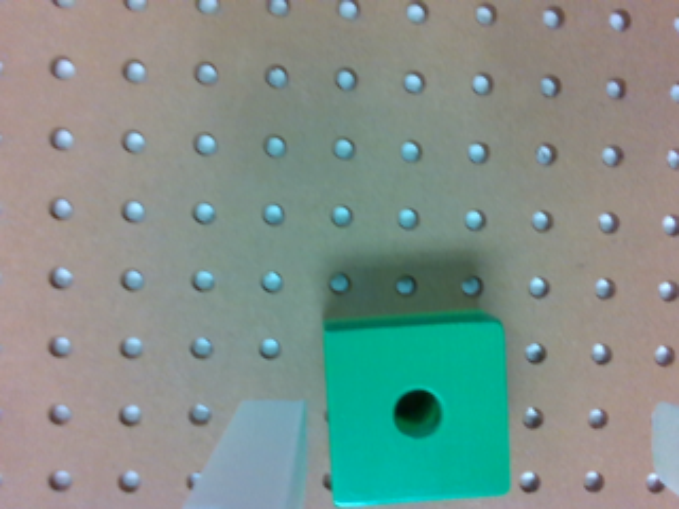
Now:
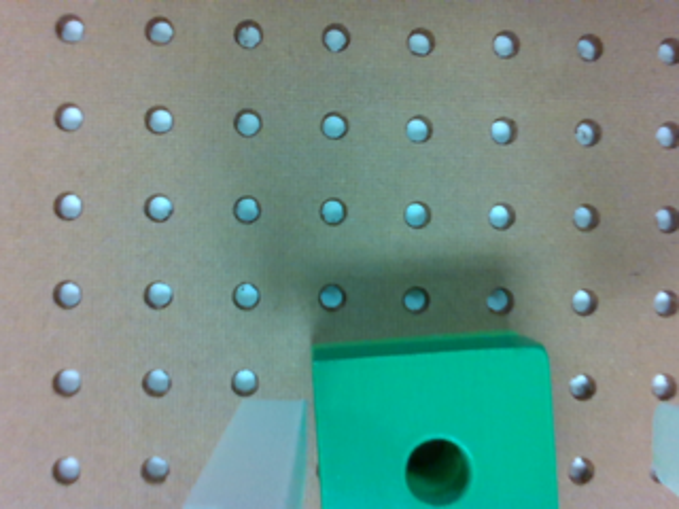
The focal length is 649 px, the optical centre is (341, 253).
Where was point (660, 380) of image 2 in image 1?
[599, 349]
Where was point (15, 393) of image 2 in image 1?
[94, 356]
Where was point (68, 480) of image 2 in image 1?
[135, 423]
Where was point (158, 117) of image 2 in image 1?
[203, 141]
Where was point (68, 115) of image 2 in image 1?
[133, 140]
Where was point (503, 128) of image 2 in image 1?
[479, 150]
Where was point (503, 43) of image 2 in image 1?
[481, 83]
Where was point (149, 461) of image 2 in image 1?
[194, 407]
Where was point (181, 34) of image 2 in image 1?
[223, 78]
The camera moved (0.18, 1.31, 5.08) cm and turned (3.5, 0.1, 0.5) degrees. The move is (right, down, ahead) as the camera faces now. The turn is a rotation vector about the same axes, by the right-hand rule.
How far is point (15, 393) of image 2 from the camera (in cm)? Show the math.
Match in image 1: (94, 356)
Lens distortion: small
Corrected for the turn = (94, 356) rotated by (-3.5, -0.1, -0.5) degrees = (91, 399)
Shift in x = 91 - 15 = 76 px
Pixels from centre = 91 - 341 = -250 px
Depth = (focal length * move right - pixels from centre * move ahead) / shift = (649 * 0.18 - (-250) * 5.08) / 76 = (116.82 - (-1270)) / 76 = 1386.82 / 76 = 18.2 cm
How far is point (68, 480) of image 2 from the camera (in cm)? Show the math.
Match in image 1: (135, 423)
Lens distortion: small
Corrected for the turn = (135, 423) rotated by (-3.5, -0.1, -0.5) degrees = (132, 468)
Shift in x = 132 - 68 = 64 px
Pixels from centre = 132 - 341 = -209 px
Depth = (focal length * move right - pixels from centre * move ahead) / shift = (649 * 0.18 - (-209) * 5.08) / 64 = (116.82 - (-1061.72)) / 64 = 1178.54 / 64 = 18.4 cm
